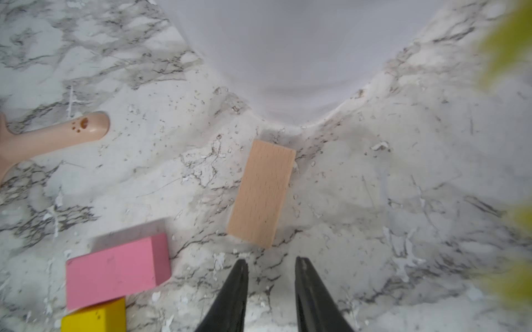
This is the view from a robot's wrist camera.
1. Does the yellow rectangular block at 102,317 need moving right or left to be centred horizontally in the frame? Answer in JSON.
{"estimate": "right"}
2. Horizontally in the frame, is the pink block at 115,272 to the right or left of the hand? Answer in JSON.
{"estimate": "left"}
